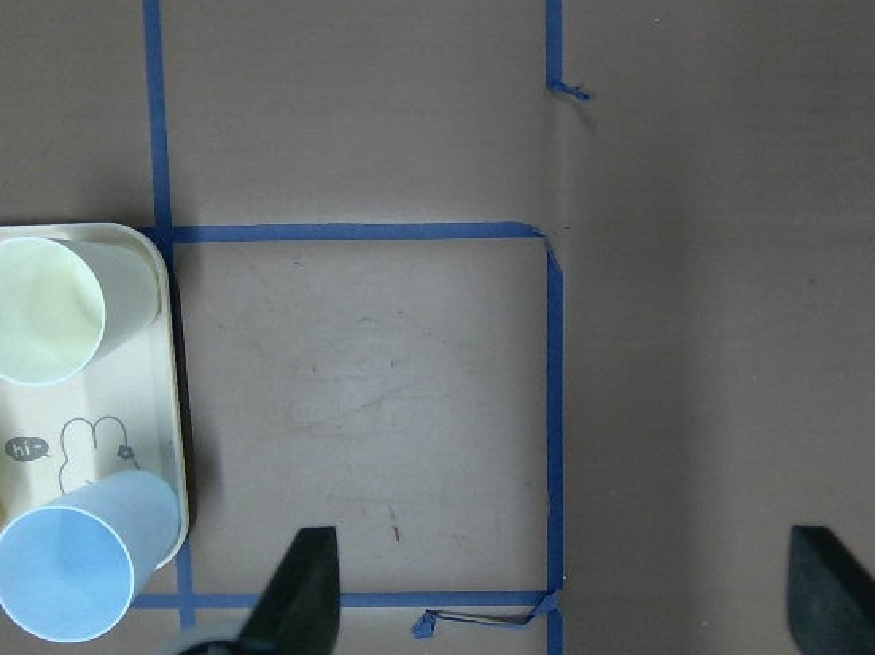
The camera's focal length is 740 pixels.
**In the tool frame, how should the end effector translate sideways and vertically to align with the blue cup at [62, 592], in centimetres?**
27.5 cm left, then 15.5 cm down

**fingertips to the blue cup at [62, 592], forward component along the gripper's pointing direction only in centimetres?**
roughly 24.7 cm

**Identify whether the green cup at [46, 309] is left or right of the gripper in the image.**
left

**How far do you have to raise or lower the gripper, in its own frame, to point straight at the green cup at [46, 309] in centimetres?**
0.3 cm up

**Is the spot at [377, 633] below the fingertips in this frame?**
yes

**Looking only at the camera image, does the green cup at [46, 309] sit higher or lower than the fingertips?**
higher

